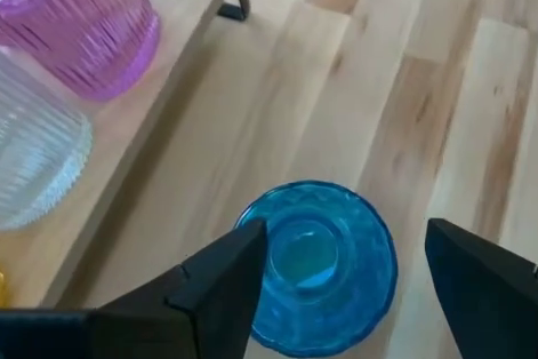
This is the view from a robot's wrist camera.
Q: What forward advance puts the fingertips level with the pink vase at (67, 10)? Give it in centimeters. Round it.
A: 7 cm
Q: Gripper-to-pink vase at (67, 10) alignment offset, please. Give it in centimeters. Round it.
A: left by 12 cm, then up by 7 cm
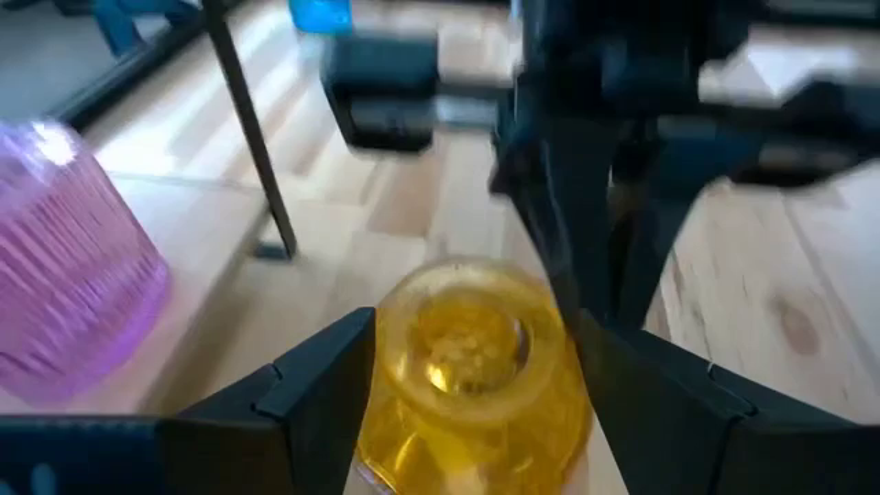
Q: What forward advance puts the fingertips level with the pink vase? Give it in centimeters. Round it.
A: 4 cm
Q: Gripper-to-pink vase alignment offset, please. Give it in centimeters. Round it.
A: left by 13 cm, then up by 0 cm
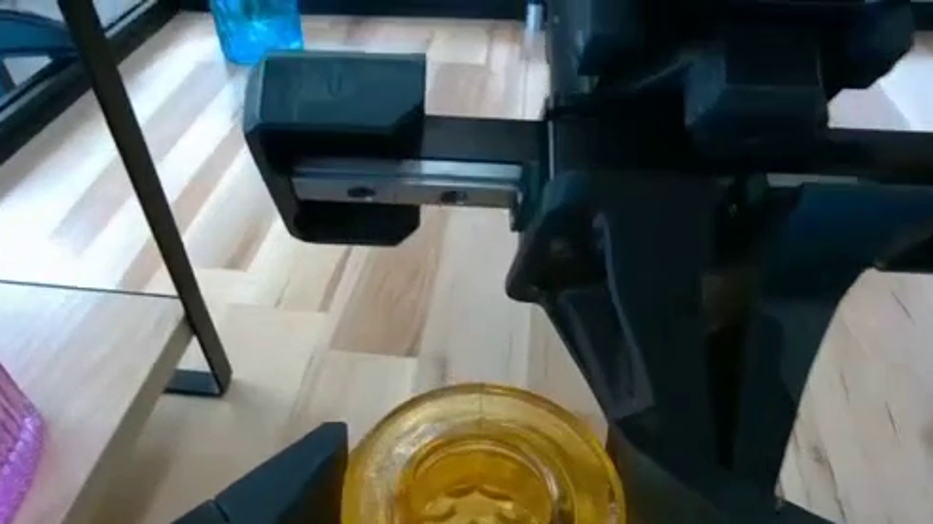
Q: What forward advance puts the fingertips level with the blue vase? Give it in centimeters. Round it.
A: 40 cm
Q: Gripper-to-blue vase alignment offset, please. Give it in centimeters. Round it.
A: left by 15 cm, then up by 12 cm
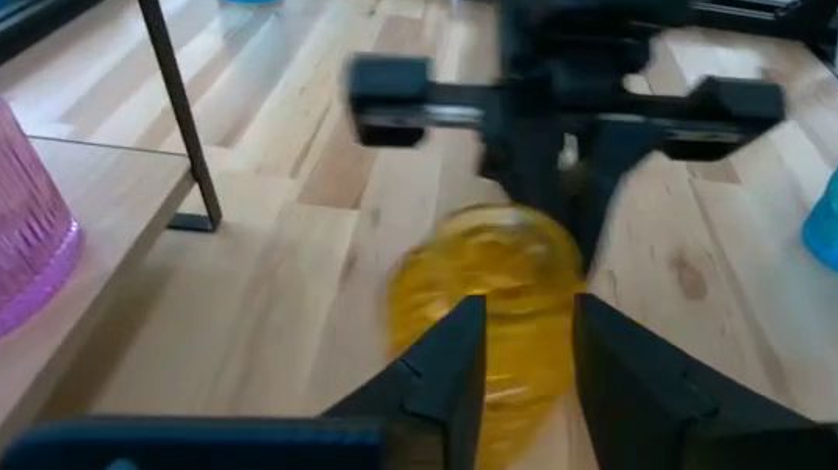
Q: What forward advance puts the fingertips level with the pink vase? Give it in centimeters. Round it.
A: 7 cm
